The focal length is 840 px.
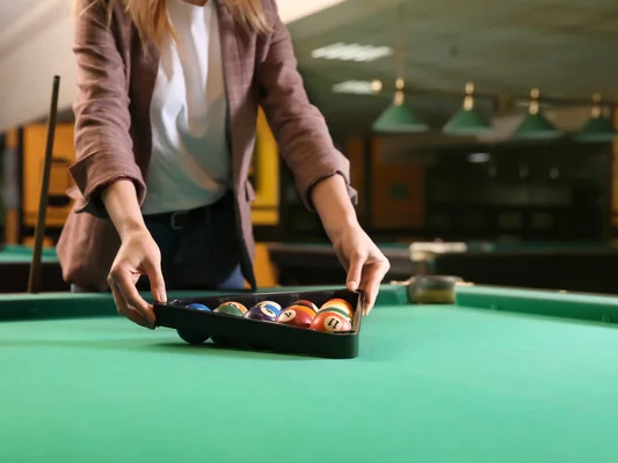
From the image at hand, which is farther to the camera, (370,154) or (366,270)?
(370,154)

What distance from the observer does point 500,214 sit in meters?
14.7

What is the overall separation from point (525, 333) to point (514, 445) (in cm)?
78

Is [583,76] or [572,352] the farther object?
[583,76]

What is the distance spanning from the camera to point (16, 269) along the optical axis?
3382 mm

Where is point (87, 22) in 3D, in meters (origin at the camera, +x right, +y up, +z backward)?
(-0.45, 0.42, -1.69)

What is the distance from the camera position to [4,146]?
520 inches

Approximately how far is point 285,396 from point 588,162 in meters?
12.3

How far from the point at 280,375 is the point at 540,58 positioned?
7.55 meters

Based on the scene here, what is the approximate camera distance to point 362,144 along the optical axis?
48.5ft

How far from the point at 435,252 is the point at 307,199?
9.43 feet

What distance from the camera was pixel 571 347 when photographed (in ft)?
4.28

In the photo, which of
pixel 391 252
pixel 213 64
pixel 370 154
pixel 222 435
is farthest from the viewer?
pixel 370 154

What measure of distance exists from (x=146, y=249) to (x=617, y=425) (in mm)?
772

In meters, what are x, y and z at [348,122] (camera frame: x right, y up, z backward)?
(0.62, 1.72, -13.15)

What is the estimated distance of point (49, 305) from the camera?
1.67 m

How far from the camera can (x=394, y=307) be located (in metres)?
1.95

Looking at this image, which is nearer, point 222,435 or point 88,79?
point 222,435

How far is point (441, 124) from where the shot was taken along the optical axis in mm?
13418

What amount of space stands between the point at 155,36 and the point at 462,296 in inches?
35.6

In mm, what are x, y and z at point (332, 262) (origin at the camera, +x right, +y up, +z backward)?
(141, -187, -5086)

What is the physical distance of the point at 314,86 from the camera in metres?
9.64

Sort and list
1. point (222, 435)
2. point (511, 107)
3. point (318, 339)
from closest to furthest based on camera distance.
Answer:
1. point (222, 435)
2. point (318, 339)
3. point (511, 107)
